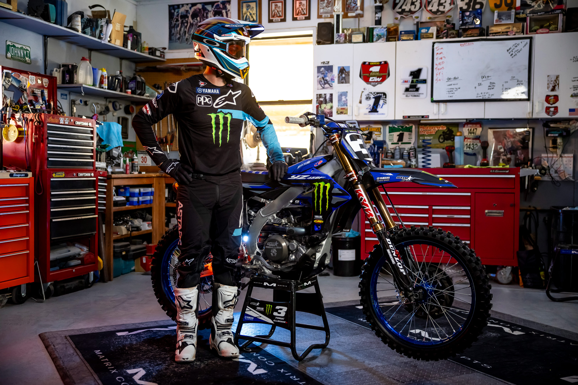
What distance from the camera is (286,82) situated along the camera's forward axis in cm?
577

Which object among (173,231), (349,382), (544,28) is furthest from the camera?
(544,28)

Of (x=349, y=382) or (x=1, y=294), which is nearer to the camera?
(x=349, y=382)

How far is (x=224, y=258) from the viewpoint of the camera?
2.36 meters

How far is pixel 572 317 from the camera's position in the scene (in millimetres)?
3143

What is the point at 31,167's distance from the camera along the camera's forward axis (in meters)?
3.58

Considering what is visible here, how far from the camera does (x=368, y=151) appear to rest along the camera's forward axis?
2385 millimetres

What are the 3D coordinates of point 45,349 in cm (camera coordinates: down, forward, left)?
(83, 247, 130)

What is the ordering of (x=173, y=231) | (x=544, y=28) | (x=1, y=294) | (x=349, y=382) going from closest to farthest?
(x=349, y=382), (x=173, y=231), (x=1, y=294), (x=544, y=28)

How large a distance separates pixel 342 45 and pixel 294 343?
11.5 ft

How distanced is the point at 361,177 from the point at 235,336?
1056mm

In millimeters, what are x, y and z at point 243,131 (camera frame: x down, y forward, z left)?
(-672, 5125, 500)

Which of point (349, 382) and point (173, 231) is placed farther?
point (173, 231)

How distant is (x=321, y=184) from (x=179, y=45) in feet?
13.4

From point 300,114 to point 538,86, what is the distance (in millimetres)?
2602

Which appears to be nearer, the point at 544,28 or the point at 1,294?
the point at 1,294

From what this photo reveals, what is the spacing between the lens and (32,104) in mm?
4129

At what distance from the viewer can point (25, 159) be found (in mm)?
3574

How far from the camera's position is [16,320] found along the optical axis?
2988 mm

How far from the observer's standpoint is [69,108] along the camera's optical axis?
15.5 ft

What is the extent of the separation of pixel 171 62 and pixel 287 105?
153cm

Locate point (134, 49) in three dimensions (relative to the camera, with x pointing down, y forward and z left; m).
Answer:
(-1.62, 5.26, 1.75)

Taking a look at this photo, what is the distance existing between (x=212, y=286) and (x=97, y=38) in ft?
11.2
